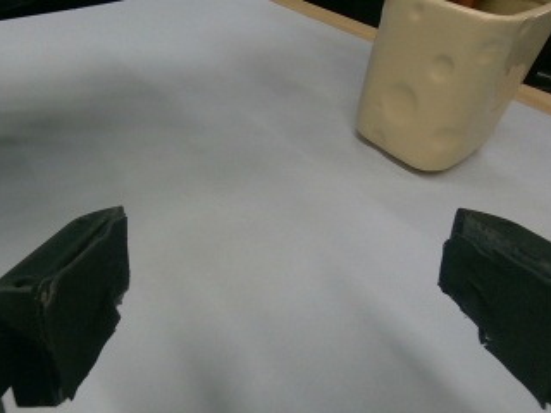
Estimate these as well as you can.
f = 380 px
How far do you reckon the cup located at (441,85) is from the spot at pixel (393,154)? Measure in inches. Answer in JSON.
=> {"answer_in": 2.5}
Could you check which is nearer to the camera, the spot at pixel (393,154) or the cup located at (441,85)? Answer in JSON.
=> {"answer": "cup located at (441,85)"}
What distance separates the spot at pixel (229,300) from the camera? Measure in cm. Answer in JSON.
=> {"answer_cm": 19.4}
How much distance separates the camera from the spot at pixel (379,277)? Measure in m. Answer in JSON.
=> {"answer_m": 0.212}
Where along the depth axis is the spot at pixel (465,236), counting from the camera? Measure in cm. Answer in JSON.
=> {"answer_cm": 8.7}
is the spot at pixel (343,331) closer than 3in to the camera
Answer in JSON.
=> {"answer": false}
